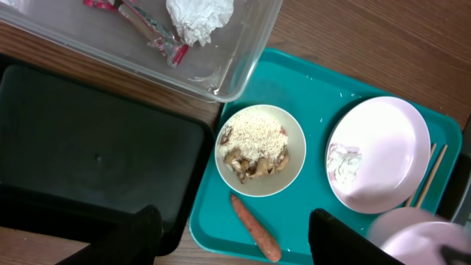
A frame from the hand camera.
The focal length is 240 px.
(1) Hey, is the hand aimed at the teal serving tray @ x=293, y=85 to within about 0.041 metres? (yes/no)
Solution: no
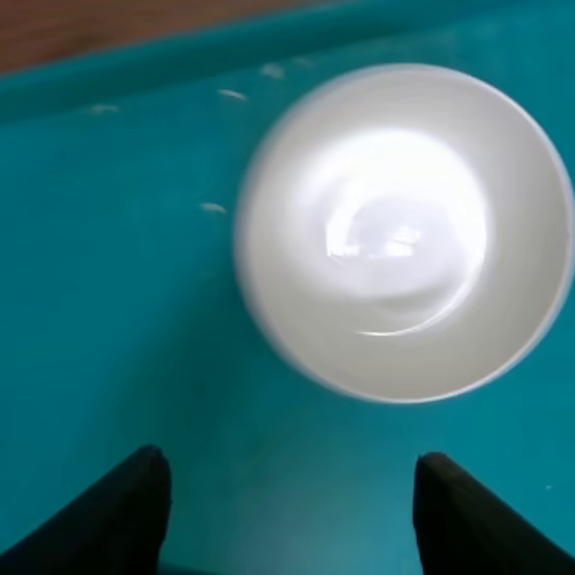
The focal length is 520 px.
(2) Hey, is the hand aimed at the teal tray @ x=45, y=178 to within about 0.047 metres? (yes/no)
Solution: no
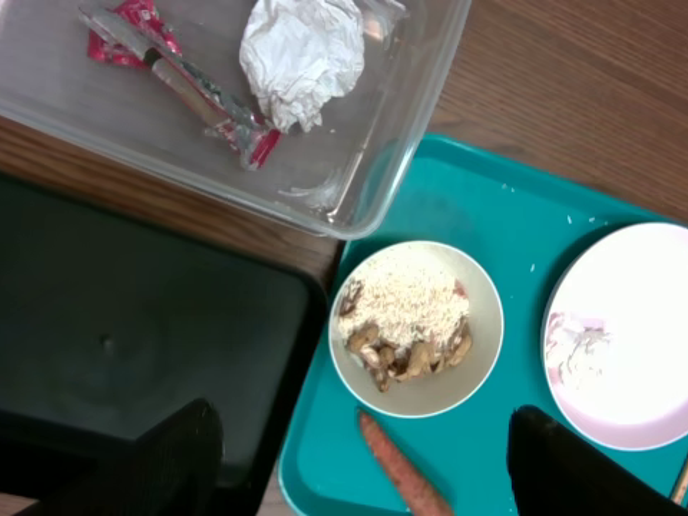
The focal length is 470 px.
(3) Hey, is the hand aimed at the teal serving tray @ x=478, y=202 to within about 0.05 metres? (yes/no)
Solution: no
